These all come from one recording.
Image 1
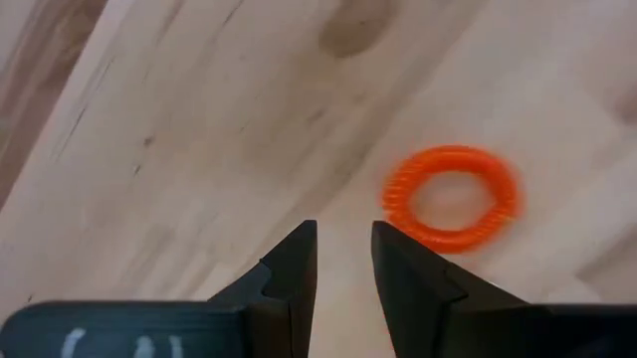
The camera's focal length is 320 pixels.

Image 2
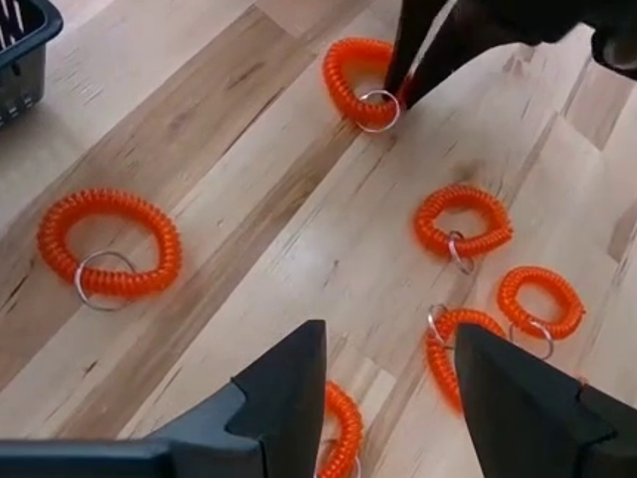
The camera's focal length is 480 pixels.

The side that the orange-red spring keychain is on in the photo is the left.
